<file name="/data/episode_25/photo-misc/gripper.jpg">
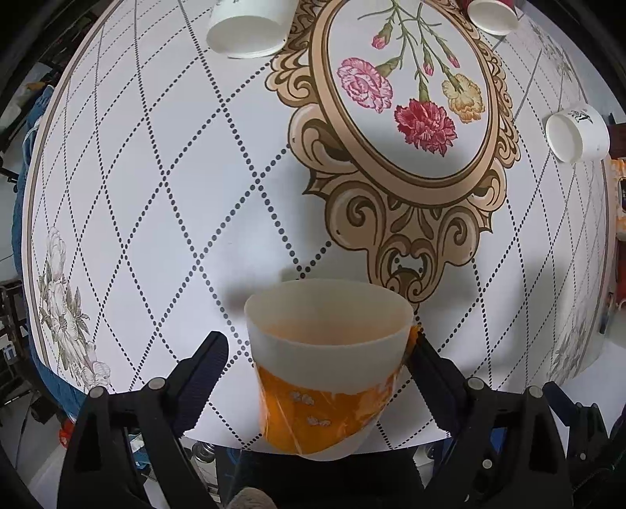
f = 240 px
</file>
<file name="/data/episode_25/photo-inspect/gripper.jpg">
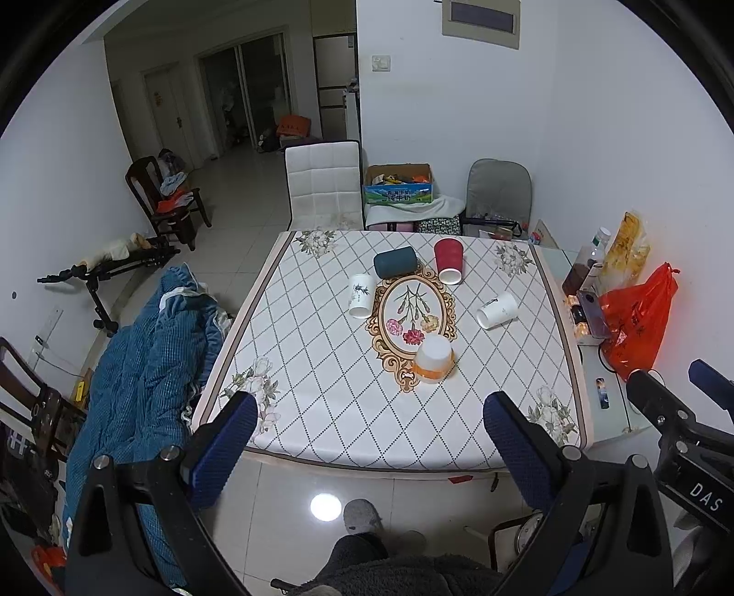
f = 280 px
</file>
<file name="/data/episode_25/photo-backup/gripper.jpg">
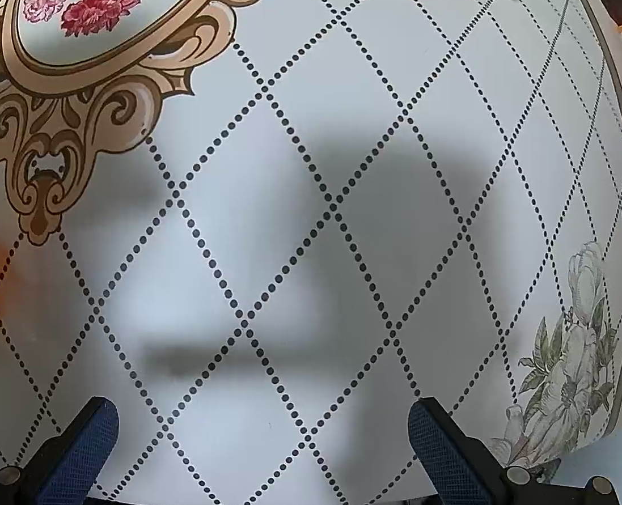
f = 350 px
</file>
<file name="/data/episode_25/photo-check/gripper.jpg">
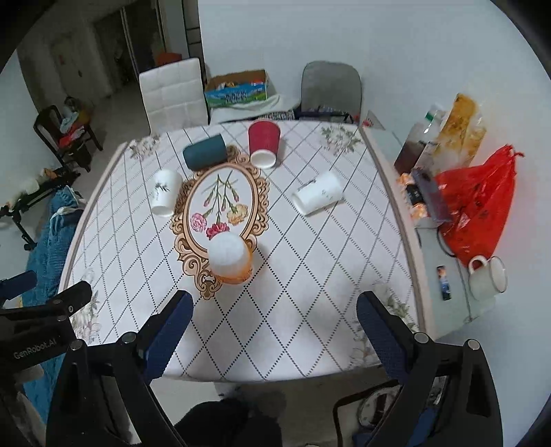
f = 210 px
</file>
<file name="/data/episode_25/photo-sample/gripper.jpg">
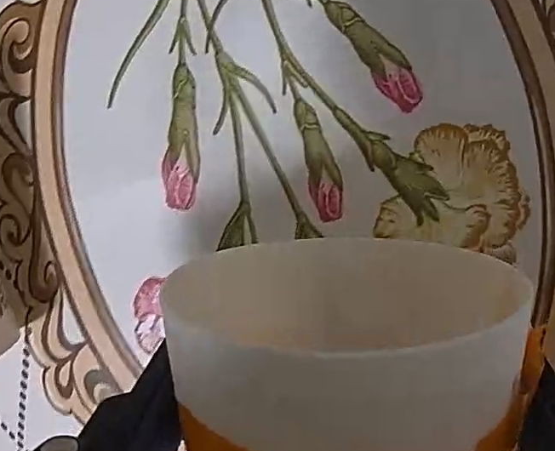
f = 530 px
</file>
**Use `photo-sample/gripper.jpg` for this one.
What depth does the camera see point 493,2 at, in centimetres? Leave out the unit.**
12.9

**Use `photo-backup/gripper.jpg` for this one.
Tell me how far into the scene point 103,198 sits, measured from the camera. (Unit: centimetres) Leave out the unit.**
13.5

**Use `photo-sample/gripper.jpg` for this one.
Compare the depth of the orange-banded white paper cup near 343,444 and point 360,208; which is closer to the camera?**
orange-banded white paper cup near 343,444

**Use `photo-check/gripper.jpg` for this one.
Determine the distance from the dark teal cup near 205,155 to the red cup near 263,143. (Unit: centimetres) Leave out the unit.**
14.3

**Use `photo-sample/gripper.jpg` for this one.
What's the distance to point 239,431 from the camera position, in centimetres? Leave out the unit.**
7.8

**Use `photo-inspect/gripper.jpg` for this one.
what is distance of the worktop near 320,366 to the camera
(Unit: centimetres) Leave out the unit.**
58.8

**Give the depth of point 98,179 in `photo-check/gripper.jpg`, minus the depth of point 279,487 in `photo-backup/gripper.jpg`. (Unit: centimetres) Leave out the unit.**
135.3

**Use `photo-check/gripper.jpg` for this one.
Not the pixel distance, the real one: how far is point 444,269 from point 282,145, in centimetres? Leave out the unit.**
52.5

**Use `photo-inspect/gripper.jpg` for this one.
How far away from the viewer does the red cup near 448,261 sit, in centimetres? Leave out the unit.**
70.3

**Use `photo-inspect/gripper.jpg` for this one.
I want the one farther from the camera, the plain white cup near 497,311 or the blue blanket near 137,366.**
blue blanket

